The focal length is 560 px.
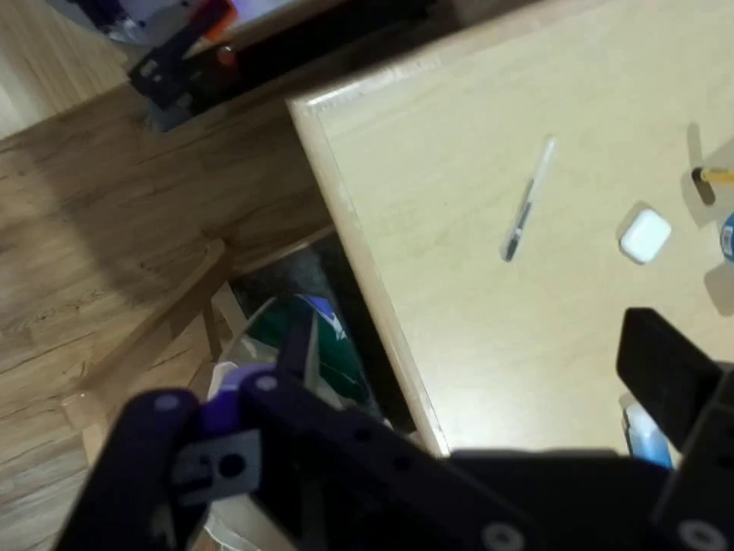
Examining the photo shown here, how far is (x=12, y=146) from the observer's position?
1.32 metres

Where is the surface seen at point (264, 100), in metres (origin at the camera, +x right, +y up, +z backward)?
(-0.247, 0.422, -1.356)

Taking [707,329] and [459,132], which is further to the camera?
[707,329]

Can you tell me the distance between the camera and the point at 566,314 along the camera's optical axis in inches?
25.49

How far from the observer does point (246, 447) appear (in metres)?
0.11

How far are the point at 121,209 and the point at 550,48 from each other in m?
1.12

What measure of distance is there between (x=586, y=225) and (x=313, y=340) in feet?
1.83

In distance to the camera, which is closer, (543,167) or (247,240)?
(543,167)

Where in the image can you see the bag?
(350, 366)

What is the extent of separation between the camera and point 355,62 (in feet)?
4.52

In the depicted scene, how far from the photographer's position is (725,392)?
0.11 m

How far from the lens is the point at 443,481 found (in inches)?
3.17

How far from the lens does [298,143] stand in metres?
1.38

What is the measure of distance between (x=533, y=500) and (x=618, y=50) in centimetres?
63.5

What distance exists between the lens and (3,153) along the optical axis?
1317 mm

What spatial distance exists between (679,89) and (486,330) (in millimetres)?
339

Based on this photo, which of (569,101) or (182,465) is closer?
(182,465)

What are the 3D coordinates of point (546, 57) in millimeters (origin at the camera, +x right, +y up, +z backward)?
(190, 231, -595)
